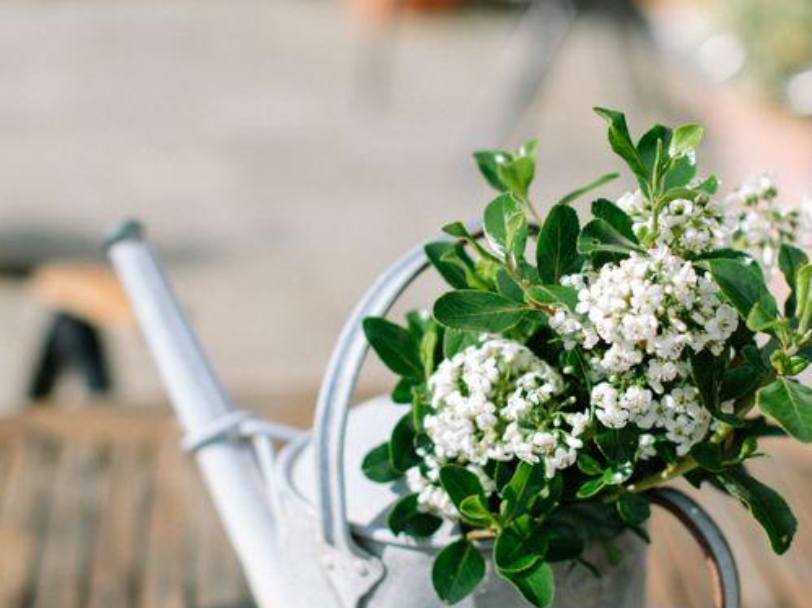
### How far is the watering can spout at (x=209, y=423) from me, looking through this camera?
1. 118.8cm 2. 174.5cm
1. 118.8cm

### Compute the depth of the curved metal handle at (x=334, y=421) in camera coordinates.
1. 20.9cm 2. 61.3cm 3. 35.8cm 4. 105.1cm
4. 105.1cm

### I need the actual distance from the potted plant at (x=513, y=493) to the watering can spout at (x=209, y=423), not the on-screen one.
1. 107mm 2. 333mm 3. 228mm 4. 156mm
3. 228mm

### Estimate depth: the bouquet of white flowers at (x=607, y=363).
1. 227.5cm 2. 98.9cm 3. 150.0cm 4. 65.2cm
2. 98.9cm

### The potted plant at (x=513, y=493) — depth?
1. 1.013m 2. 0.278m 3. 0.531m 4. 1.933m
1. 1.013m

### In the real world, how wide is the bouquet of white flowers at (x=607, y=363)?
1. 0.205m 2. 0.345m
1. 0.205m

